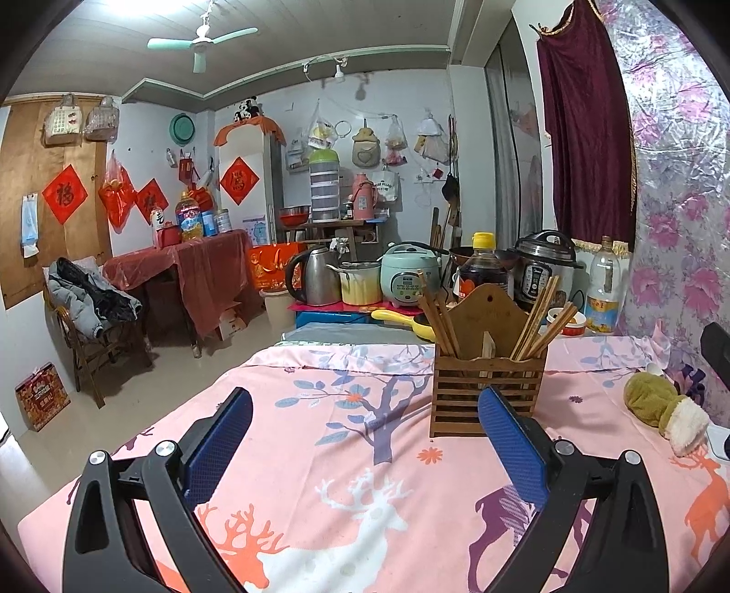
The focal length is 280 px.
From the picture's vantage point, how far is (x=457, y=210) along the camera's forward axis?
2158 millimetres

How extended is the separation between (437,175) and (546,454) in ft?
8.11

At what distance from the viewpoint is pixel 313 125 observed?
2150 mm

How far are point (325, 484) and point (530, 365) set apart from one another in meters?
0.28

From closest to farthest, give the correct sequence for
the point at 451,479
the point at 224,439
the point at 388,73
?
the point at 224,439 → the point at 451,479 → the point at 388,73

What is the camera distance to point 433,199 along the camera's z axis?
2.24 metres

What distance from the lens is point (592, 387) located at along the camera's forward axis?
14.88 inches

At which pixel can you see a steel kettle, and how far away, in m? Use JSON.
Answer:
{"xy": [313, 278], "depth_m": 1.044}

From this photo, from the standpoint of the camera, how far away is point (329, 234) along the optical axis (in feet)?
7.17

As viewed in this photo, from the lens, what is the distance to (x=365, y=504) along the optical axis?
0.24m

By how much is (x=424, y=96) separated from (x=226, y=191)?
6.456 ft

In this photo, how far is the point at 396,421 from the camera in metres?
0.38

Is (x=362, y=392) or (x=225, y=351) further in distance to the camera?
(x=225, y=351)

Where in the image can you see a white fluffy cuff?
(687, 427)

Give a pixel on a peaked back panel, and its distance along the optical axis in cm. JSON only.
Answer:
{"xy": [481, 321], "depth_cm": 35.7}

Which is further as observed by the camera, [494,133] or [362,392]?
[494,133]

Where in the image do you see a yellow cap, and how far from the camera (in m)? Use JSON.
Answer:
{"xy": [483, 241], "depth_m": 0.361}

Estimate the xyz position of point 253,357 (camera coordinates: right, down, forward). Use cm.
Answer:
(-26.0, 10.9, 60.4)

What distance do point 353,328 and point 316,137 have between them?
2129mm

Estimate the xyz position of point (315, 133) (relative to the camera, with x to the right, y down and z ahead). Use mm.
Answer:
(-468, -1616, 2162)

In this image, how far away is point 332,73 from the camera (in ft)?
5.95
